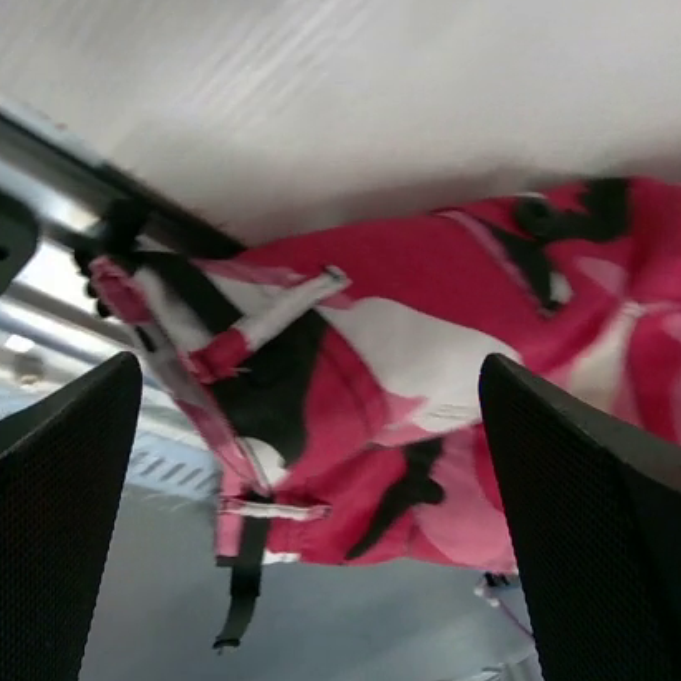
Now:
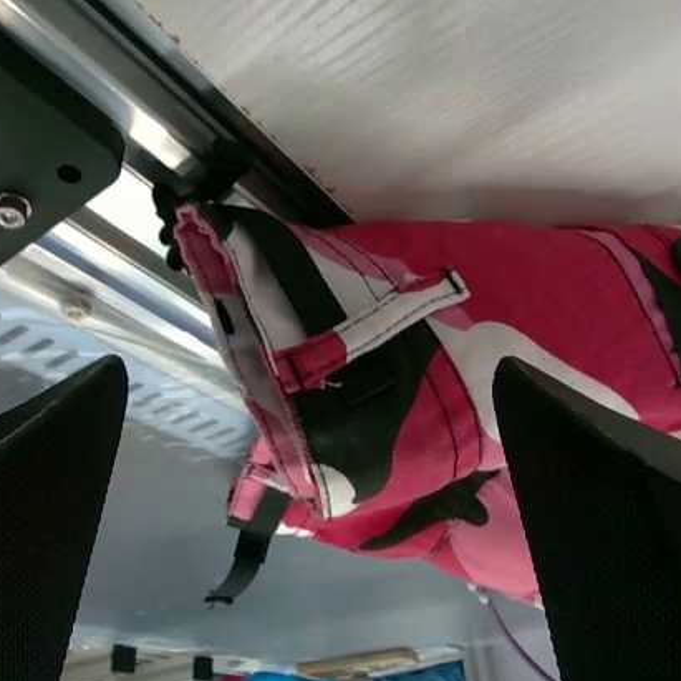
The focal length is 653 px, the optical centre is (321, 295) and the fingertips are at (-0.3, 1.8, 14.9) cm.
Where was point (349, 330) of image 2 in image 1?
[245, 324]
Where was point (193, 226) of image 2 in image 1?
[107, 273]
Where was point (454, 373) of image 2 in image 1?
[345, 344]
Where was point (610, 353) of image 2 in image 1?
[474, 303]
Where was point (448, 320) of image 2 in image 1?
[332, 304]
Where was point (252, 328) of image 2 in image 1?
[168, 342]
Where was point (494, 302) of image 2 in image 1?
[368, 282]
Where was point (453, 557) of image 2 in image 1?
[427, 543]
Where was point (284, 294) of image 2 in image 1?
[192, 310]
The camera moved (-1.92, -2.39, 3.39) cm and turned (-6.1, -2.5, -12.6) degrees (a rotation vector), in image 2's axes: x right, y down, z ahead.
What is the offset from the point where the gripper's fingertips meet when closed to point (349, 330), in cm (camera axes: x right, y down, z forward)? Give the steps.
Same point in image 1: (245, 324)
Lens distortion: small
Without the rotation = (245, 324) rotated by (6.1, 2.5, 12.6) degrees = (277, 241)
Disparity in y = 241 - 330 = -89 px
Pixels from centre = 241 - 295 = -54 px
Depth = (focal length · move down - pixels from centre · move ahead) / disparity = (653 · (-2.39) - (-54) · 3.39) / (-89) = (-1560.67 - (-183.06)) / (-89) = -1377.61 / (-89) = 15.5 cm
Right of the camera = (x - centre x) · depth / focal length = (349 - 321) · 15.5 / 653 = 0.7 cm
Down from the camera = (y - centre y) · depth / focal length = (330 - 295) · 15.5 / 653 = 0.8 cm
From the fingertips = (right, down, depth) - fingertips = (0.7, 0.8, 15.5) - (-0.3, 1.8, 14.9) = (1.0, -1.0, 0.6) cm
Between the fingers? maybe
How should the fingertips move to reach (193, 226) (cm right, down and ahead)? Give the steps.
Same point in image 1: (107, 273)
Lens distortion: small
Without the rotation = (107, 273) rotated by (6.1, 2.5, 12.6) degrees = (153, 161)
Disparity in y = 161 - 226 = -65 px
Pixels from centre = 161 - 295 = -134 px
Depth = (focal length · move down - pixels from centre · move ahead) / disparity = (653 · (-2.39) - (-134) · 3.39) / (-65) = (-1560.67 - (-454.26)) / (-65) = -1106.41 / (-65) = 17.0 cm
Right of the camera = (x - centre x) · depth / focal length = (193 - 321) · 17.0 / 653 = -3.3 cm
Down from the camera = (y - centre y) · depth / focal length = (226 - 295) · 17.0 / 653 = -1.8 cm
From the fingertips = (right, down, depth) - fingertips = (-3.3, -1.8, 17.0) - (-0.3, 1.8, 14.9) = (-3.0, -3.6, 2.1) cm
Between the fingers? no
